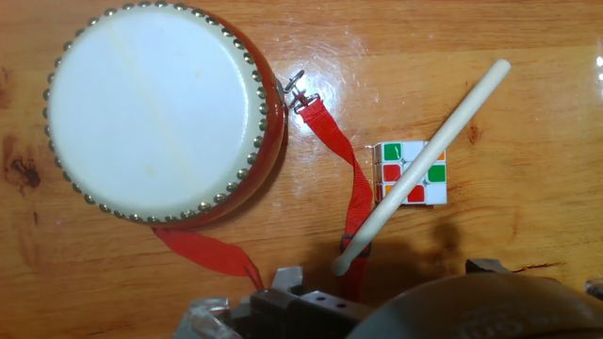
(1) What distance separates pixel (523, 43) from the camera in cm? Just the number.
Solution: 41.4
(2) What distance separates the pale wooden stick at (425, 161) from the camera in cm? Just the number.
Solution: 36.4
(3) What distance separates pixel (485, 16) from the camera in cm? Just the number.
Solution: 41.5
(4) What distance separates pixel (252, 282) from the camera in cm? Just the number.
Solution: 43.0
(5) What distance separates pixel (121, 280) from the camera in cm? Just the number.
Solution: 44.0
